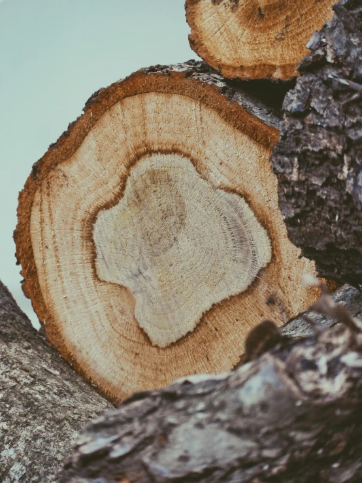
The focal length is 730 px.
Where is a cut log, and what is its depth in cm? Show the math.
Pixel: (159, 231)
Endpoints: (125, 396), (193, 61)
Apparent size = sqrt((193 - 125)^2 + (396 - 61)^2) = 342 px
Actual size: about 28.0 cm
Distance = focal length * actual size / apparent size = 730 * 28.0 / 342 = 59.8 cm
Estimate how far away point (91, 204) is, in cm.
61.2
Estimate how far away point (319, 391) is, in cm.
36.3
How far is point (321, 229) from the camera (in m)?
0.454
